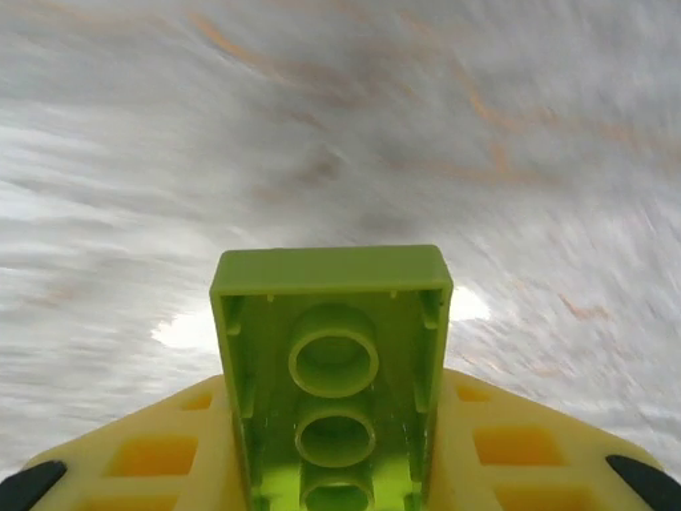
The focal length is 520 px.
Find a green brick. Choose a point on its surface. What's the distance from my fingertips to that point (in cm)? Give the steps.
Where the fingertips would meet: pixel (333, 402), depth ≈ 9.3 cm
Green brick: pixel (333, 334), depth ≈ 7.4 cm
Forward = object depth - fingertip depth = 7.4 - 9.3 = -1.9 cm
Right of the fingertips ≈ 0.0 cm
Down from the fingertips ≈ -1.7 cm
Straight-line distance = sqrt(forward^2 + right^2 + down^2) = sqrt((-1.9)^2 + 0.0^2 + (-1.7)^2) = 2.5 cm
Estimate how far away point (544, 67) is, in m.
0.132
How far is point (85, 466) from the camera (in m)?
0.063
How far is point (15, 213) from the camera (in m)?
0.144
